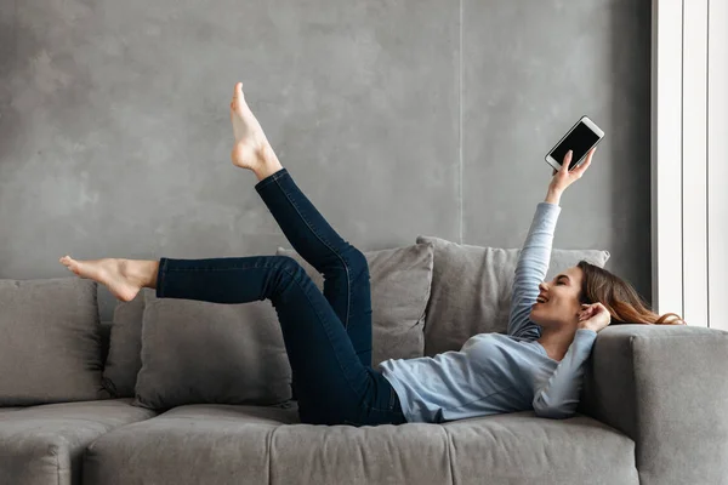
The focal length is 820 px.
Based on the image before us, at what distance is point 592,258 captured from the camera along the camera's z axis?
2668mm

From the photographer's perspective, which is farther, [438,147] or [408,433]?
[438,147]

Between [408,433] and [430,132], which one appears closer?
[408,433]

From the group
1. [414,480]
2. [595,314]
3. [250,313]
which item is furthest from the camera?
[250,313]

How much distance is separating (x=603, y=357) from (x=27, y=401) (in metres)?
1.76

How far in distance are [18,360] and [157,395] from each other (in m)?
0.50

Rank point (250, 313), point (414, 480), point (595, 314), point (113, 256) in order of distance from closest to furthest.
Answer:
1. point (414, 480)
2. point (595, 314)
3. point (250, 313)
4. point (113, 256)

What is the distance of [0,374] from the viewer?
2574 millimetres

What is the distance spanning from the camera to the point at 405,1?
3.10 m

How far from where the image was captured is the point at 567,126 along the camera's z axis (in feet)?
10.1

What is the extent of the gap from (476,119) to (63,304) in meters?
1.60

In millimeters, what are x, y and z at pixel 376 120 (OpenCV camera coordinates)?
(48, -456, 3080)

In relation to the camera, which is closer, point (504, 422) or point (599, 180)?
point (504, 422)

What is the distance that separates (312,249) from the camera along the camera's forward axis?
2.11 metres

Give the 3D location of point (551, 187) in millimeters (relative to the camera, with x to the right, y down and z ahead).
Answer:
(568, -167, 2496)

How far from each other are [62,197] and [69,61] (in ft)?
1.67

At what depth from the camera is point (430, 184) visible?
307 centimetres

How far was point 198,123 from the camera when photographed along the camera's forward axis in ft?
10.1

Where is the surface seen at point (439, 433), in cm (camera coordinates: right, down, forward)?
(17, 42, 180)

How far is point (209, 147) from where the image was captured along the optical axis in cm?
307

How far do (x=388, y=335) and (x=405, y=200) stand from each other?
0.69 metres

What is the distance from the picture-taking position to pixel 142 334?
102 inches

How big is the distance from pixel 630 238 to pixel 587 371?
1.21 metres
